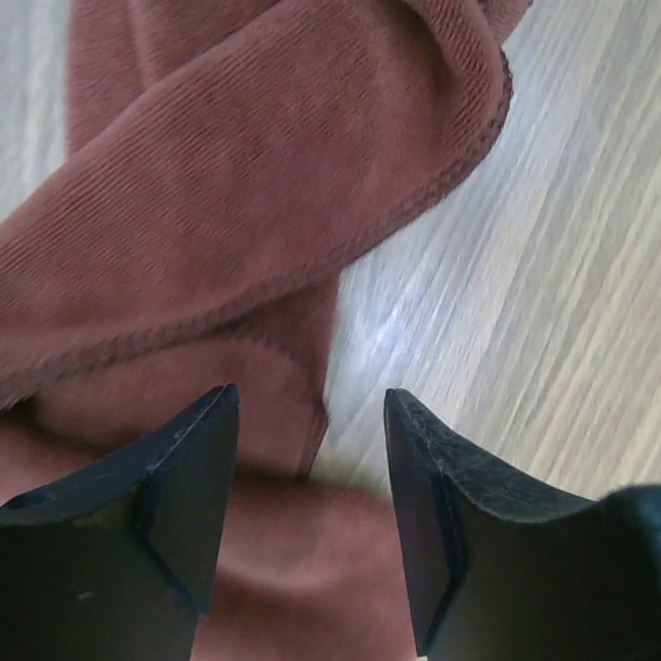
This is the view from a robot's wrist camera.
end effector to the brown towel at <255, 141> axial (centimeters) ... 5.0
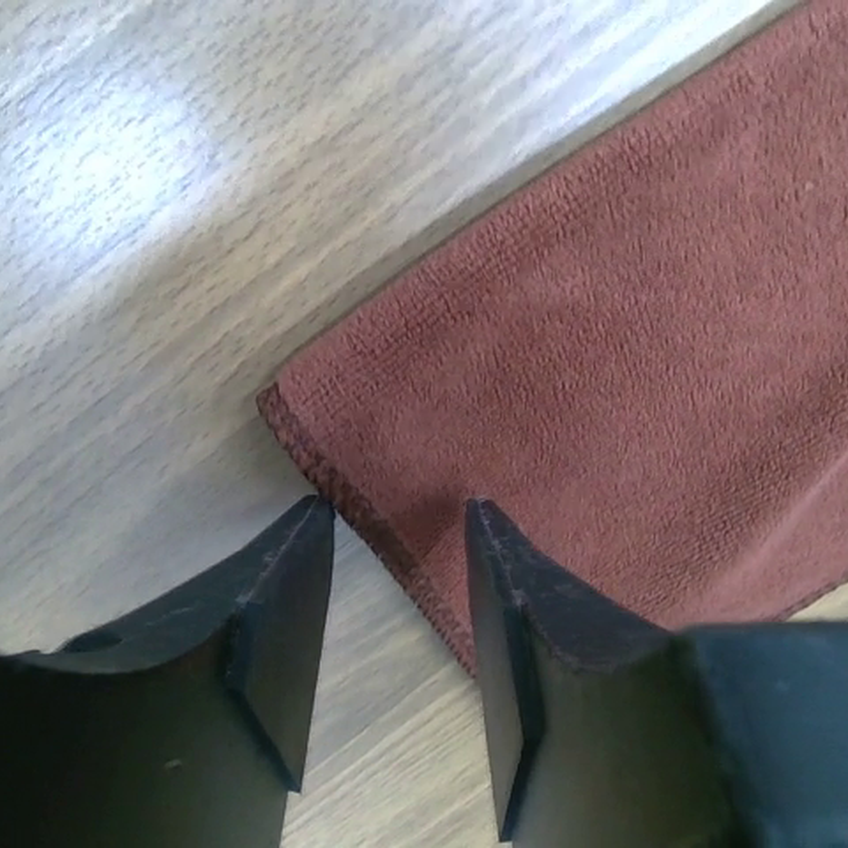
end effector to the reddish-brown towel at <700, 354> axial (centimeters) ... 3.2
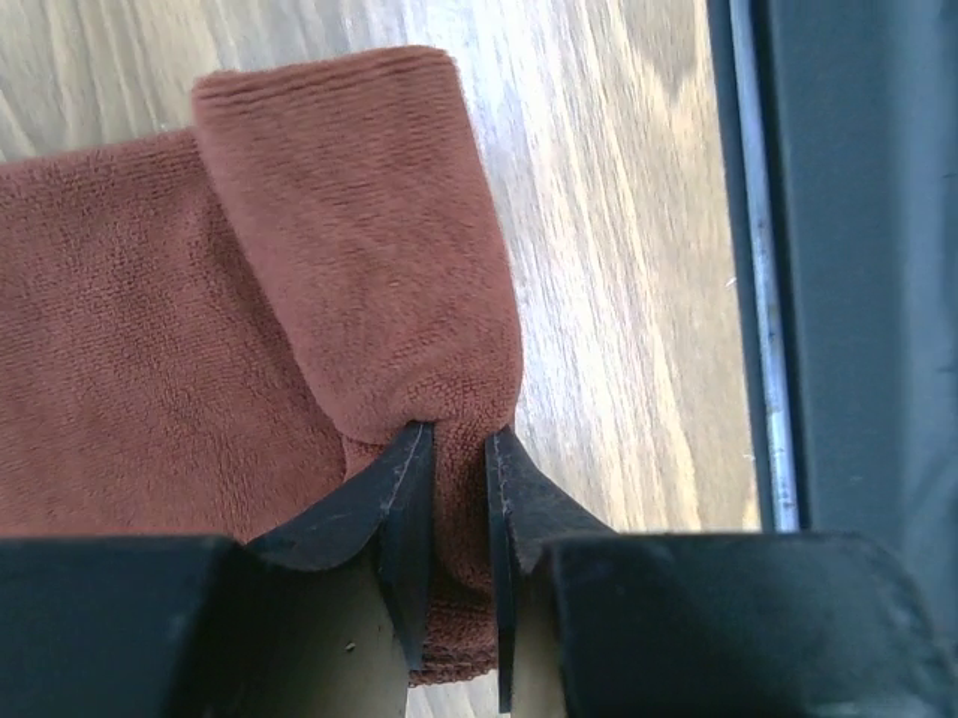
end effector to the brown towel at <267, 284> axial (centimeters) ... 1.8
